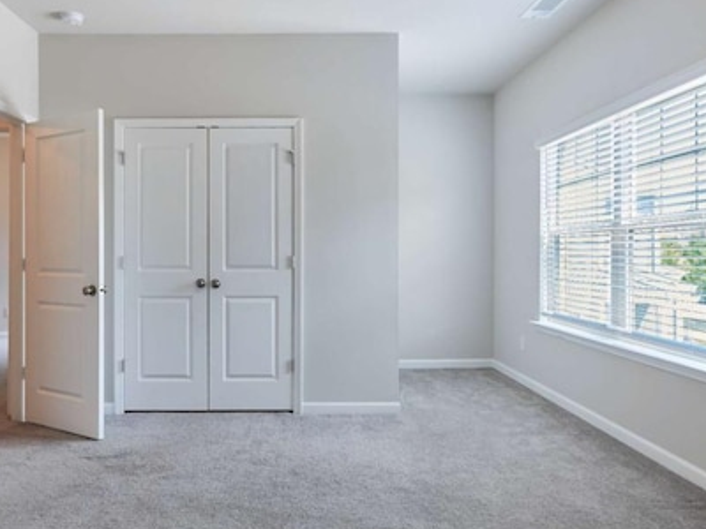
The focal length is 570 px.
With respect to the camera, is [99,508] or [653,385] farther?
[653,385]

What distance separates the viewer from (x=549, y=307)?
15.4ft

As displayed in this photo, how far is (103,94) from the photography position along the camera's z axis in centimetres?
404

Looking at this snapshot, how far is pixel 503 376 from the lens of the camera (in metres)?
5.38

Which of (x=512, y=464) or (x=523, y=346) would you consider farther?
(x=523, y=346)

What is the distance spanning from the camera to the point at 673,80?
3.01 m

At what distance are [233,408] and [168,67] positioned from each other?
8.12 feet

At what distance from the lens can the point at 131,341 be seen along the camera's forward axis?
403cm

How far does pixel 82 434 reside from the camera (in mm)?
3492

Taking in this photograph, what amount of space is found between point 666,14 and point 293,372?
3098 mm

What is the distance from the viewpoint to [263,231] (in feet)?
13.3

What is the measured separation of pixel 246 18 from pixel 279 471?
2.87 metres

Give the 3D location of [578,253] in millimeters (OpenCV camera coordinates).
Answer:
(1647, -81, 4269)

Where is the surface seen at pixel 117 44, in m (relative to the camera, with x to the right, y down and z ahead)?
(-1.68, -1.56, 4.04)

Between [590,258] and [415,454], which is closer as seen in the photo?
[415,454]

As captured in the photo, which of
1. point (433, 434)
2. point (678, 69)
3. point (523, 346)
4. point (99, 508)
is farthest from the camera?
point (523, 346)

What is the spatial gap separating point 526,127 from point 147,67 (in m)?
3.12

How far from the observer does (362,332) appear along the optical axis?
13.4 feet

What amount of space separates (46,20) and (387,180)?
8.27 ft

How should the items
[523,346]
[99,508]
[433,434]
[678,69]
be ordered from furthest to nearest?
[523,346]
[433,434]
[678,69]
[99,508]

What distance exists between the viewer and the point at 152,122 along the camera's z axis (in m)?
4.04

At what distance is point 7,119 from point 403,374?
382 cm

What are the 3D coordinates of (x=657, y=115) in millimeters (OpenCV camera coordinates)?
(1689, -827, 3272)
